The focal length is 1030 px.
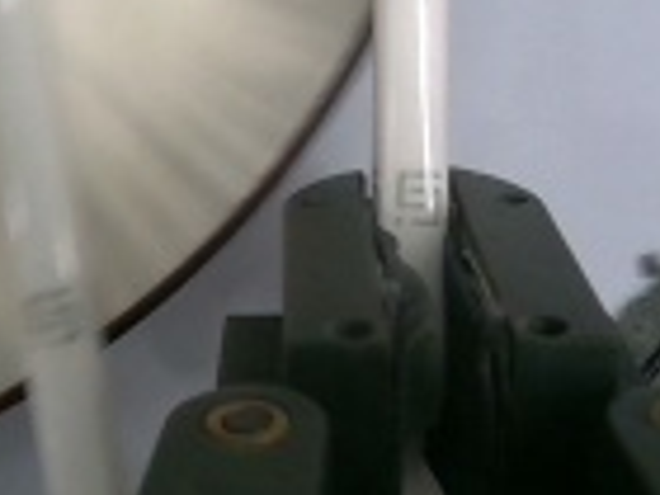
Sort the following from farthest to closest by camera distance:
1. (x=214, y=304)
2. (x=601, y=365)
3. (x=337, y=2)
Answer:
(x=214, y=304) → (x=337, y=2) → (x=601, y=365)

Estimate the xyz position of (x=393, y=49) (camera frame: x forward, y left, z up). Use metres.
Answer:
(0.093, -0.006, 0.018)

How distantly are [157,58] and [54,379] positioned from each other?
0.125 feet

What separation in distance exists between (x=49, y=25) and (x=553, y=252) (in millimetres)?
67

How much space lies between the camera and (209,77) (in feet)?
0.373

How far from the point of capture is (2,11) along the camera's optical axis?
0.387 feet

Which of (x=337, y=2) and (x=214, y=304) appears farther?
(x=214, y=304)

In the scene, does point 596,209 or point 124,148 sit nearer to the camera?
point 124,148

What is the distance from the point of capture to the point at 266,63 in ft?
0.361

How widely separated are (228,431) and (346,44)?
0.047m

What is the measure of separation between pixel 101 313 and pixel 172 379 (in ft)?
0.097

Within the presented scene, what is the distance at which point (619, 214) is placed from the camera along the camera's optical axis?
0.472 ft

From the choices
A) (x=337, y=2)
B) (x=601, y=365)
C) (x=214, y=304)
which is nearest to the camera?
(x=601, y=365)

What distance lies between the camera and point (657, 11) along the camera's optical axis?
0.141 metres

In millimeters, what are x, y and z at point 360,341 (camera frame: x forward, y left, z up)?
(77, -2, -7)

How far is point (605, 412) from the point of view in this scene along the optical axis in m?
0.073

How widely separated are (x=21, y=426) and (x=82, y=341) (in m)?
0.032

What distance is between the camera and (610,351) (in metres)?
0.077

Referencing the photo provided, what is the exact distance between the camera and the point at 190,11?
0.384 feet

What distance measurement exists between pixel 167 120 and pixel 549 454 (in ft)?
0.193

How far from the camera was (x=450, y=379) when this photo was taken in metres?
0.090

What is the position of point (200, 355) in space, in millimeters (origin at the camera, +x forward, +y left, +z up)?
(137, 17, -14)
